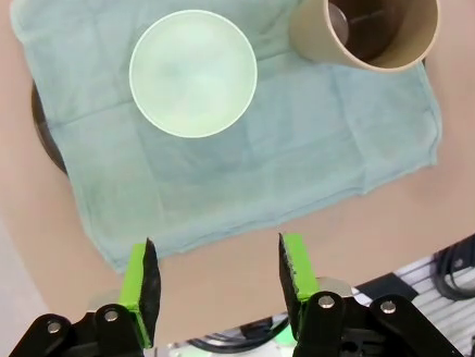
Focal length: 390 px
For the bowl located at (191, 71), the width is 11.6 cm.
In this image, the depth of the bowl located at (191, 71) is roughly 39.1 cm.
